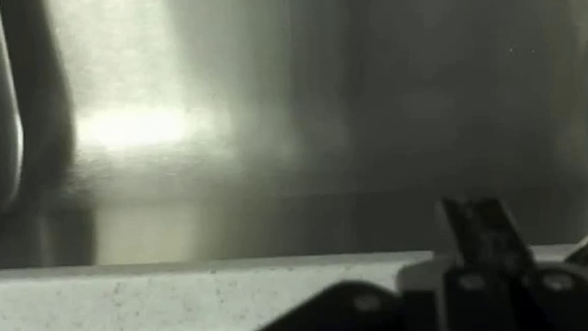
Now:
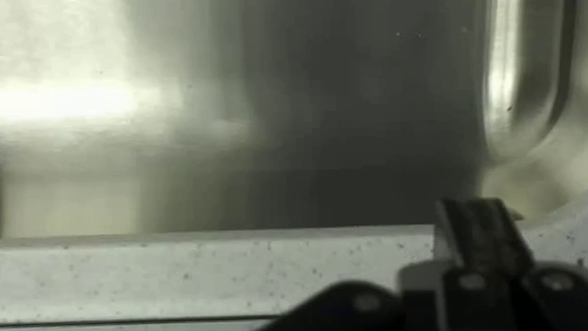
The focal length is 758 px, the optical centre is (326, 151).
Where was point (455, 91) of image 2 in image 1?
[571, 106]
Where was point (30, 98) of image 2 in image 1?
[144, 123]
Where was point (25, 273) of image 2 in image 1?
[173, 298]
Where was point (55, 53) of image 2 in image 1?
[168, 77]
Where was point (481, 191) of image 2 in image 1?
out of view
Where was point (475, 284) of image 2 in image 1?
on the gripper
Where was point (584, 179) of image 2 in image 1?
out of view
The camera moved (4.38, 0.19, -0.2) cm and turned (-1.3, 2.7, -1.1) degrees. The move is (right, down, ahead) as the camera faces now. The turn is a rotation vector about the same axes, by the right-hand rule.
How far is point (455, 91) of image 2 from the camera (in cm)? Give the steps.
Same point in image 1: (571, 106)
Lens distortion: small
Without the rotation = (571, 106) rotated by (1.3, -2.7, 1.1) degrees = (533, 94)
Parallax in x = 533 − 455 = 78 px
Pixels from centre = 533 − 326 = 207 px
Depth = (focal length × move right − pixels from centre × move ahead) / parallax = (758 × 4.38 − 207 × (-0.2)) / 78 = (3320.04 − (-41.4)) / 78 = 3361.44 / 78 = 43.1 cm
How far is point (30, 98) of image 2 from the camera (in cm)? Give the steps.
Same point in image 1: (144, 123)
Lens distortion: small
Without the rotation = (144, 123) rotated by (1.3, -2.7, 1.1) degrees = (106, 101)
Parallax in x = 106 − 30 = 76 px
Pixels from centre = 106 − 326 = -220 px
Depth = (focal length × move right − pixels from centre × move ahead) / parallax = (758 × 4.38 − (-220) × (-0.2)) / 76 = (3320.04 − 44) / 76 = 3276.04 / 76 = 43.1 cm
